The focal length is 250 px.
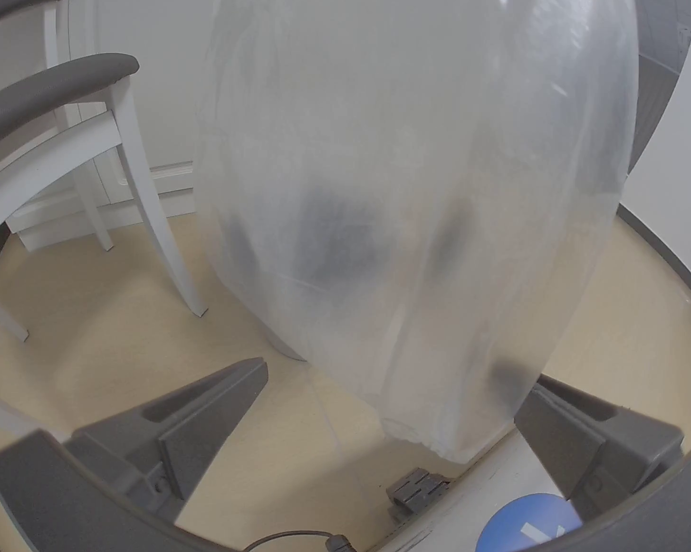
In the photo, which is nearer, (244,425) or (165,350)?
(244,425)

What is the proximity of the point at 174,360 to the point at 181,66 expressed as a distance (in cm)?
57.6

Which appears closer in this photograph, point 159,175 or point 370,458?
point 370,458

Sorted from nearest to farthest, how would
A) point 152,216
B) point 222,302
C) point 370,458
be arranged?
point 152,216, point 370,458, point 222,302

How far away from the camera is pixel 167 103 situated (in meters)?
0.39

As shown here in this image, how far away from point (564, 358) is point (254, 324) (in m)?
0.71

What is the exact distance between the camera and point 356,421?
382 millimetres

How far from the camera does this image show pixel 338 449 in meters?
0.35

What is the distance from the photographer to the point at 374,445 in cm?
35.7

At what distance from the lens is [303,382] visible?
41.5 cm

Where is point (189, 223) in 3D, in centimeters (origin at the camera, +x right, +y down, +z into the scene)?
(-43.6, -13.4, 61.8)

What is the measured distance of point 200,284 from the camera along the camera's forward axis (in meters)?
0.51

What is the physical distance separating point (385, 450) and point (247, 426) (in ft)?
0.72

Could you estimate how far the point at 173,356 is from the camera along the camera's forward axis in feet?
1.32

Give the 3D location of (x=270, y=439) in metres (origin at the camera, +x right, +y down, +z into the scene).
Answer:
(-0.120, 0.257, 0.349)

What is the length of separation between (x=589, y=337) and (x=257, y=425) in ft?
2.72

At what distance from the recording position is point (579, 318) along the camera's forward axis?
1.755 feet

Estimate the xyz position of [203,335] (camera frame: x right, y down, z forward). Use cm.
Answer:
(-26.8, 11.7, 43.7)

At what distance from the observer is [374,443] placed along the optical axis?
1.178 feet

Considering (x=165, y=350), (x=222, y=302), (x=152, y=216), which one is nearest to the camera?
(x=152, y=216)

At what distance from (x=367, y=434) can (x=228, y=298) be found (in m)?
0.37

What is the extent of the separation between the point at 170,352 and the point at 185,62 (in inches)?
22.49
